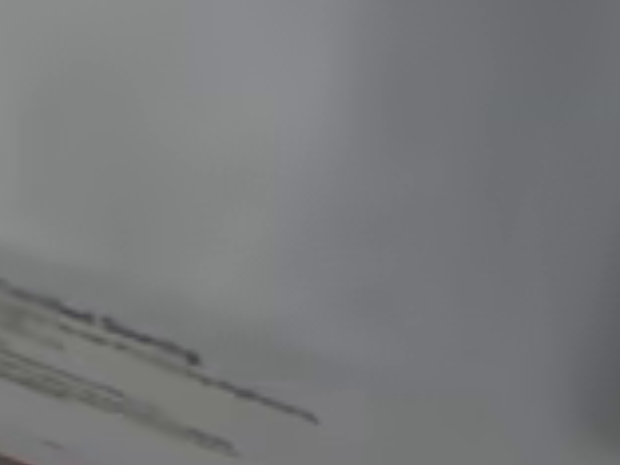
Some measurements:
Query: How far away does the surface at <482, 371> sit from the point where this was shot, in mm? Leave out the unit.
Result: 130
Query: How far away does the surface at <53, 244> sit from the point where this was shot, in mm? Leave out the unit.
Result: 134
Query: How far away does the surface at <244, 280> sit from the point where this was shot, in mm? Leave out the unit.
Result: 133
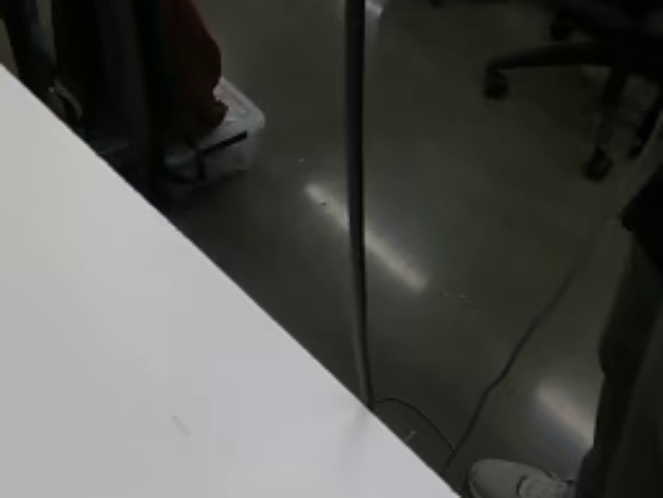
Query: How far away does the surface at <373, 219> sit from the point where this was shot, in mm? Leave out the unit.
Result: 1551
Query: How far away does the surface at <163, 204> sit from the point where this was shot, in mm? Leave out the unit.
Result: 1531
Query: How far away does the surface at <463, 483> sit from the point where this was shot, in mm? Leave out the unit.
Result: 1197
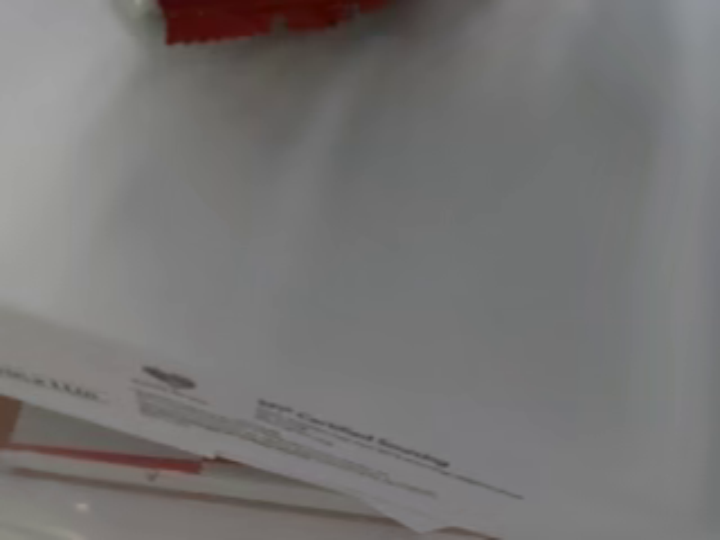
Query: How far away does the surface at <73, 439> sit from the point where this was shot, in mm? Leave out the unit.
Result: 188
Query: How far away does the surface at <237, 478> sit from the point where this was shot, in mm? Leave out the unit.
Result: 206
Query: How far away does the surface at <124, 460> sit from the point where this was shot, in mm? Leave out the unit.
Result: 190
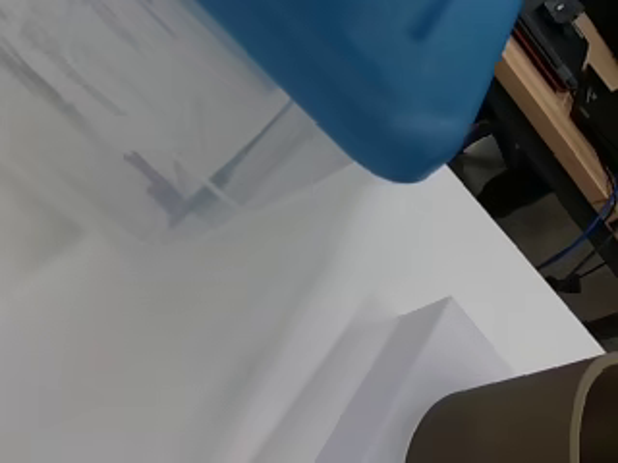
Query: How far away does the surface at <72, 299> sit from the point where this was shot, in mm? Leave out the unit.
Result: 299
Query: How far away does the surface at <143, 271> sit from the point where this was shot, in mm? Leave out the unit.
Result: 328
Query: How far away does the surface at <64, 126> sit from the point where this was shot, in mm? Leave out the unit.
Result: 315
